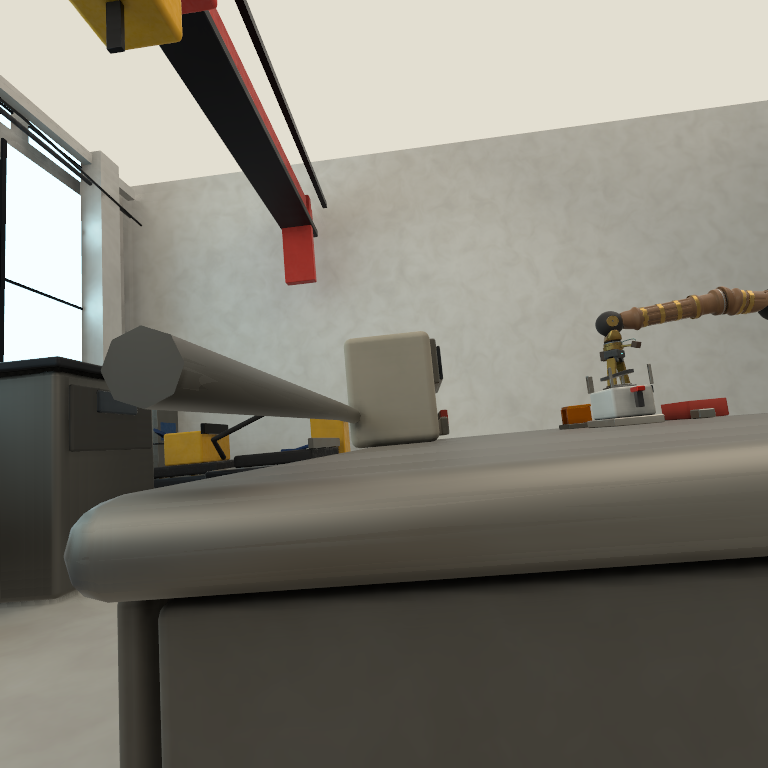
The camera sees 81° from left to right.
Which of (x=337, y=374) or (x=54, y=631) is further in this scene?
(x=337, y=374)

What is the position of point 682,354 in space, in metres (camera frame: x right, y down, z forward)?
(5.002, -0.494, 7.571)

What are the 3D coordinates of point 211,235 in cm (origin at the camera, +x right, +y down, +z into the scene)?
(-324.8, -279.6, 850.7)

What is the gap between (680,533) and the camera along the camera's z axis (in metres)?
0.216

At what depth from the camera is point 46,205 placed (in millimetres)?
6591

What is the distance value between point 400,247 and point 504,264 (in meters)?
1.878

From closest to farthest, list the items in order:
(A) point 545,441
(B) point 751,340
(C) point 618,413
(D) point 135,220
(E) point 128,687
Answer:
(E) point 128,687
(A) point 545,441
(C) point 618,413
(B) point 751,340
(D) point 135,220

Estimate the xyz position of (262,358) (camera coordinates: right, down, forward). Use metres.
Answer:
(-2.189, -0.460, 8.142)

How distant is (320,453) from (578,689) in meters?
5.316

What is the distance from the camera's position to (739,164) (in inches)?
310.03

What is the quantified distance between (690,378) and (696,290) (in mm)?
1521

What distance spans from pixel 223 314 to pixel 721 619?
8.767 metres

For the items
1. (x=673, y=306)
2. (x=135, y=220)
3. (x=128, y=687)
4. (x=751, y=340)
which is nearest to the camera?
(x=128, y=687)

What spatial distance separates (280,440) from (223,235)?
4.005 metres

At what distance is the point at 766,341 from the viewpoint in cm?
748.9

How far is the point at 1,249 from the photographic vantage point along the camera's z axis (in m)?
5.753

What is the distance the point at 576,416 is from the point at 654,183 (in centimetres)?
834.7

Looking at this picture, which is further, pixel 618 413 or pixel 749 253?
pixel 749 253

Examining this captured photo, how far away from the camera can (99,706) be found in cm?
166.0

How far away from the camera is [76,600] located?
303.3cm

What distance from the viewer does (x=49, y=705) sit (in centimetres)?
170.0

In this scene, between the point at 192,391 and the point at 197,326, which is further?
the point at 197,326

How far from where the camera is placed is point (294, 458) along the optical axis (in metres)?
5.013
